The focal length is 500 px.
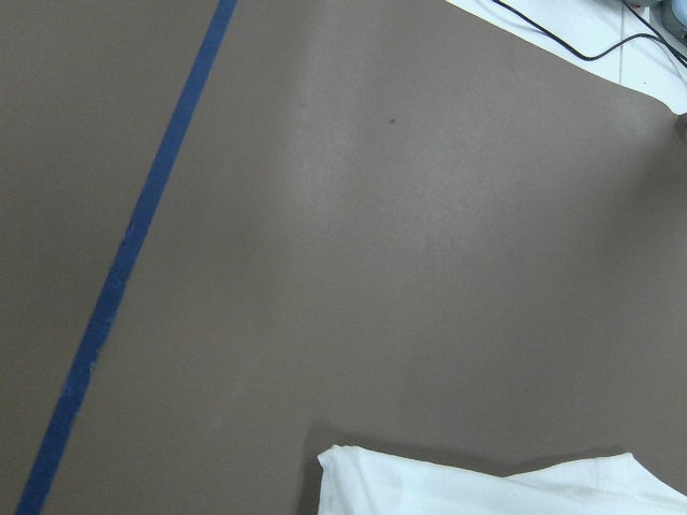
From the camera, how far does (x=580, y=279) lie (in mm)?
339

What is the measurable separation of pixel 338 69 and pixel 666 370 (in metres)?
0.30

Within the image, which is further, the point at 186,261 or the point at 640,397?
the point at 640,397

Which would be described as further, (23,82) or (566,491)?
(566,491)

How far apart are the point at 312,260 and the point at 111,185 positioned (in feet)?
0.37

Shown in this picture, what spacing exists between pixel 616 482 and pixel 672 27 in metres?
0.58

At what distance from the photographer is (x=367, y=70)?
0.33 m

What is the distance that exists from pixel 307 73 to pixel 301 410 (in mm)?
202

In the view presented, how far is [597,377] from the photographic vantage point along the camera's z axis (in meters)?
0.32

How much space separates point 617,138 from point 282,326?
0.995ft

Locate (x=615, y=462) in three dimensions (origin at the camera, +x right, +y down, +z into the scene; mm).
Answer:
(169, 126, 309)

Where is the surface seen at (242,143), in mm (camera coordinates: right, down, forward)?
(-58, -67, 286)

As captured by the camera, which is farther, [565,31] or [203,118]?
[565,31]

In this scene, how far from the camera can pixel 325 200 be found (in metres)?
0.29

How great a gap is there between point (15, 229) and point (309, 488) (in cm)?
19.0

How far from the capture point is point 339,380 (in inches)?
10.54

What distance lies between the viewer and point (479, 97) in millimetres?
352

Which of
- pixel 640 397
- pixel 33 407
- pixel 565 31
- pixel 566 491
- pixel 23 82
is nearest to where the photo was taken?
pixel 33 407

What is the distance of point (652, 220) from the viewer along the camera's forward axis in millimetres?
377

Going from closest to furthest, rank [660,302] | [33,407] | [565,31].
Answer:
1. [33,407]
2. [660,302]
3. [565,31]

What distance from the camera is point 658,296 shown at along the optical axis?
1.177 feet

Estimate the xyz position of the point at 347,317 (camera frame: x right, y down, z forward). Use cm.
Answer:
(0.2, 3.2, 27.8)

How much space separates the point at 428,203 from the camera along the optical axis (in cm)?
31.6
